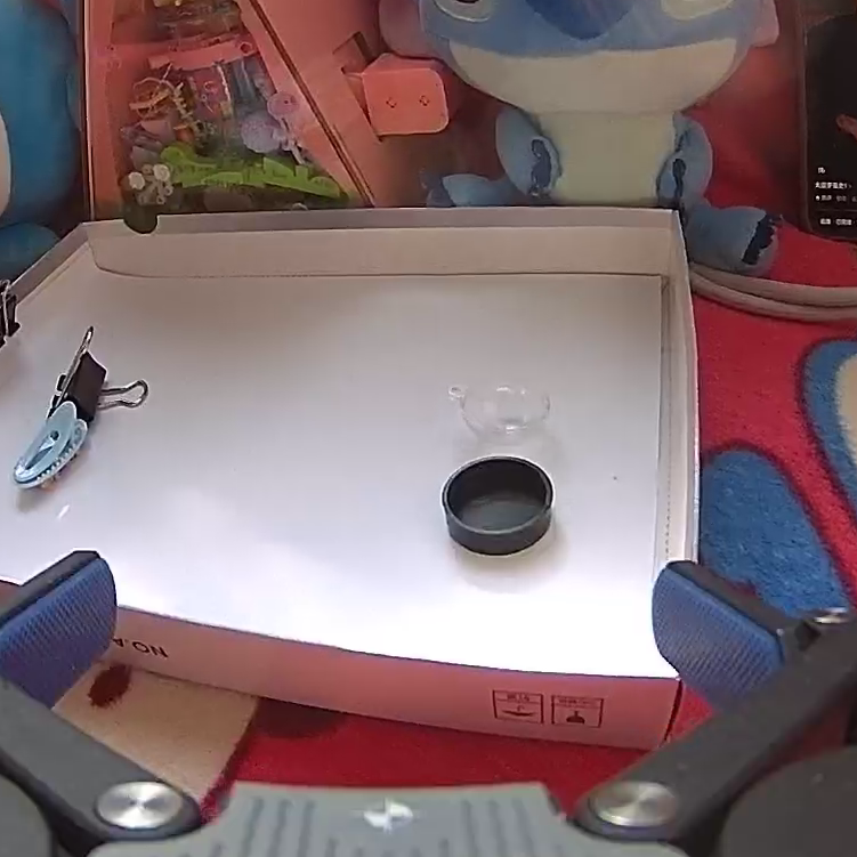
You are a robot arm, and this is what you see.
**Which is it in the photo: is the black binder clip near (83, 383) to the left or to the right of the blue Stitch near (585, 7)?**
left

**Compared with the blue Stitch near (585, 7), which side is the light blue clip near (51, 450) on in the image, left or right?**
left

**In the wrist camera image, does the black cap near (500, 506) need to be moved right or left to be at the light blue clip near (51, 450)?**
left

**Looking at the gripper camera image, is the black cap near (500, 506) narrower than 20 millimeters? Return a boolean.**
false

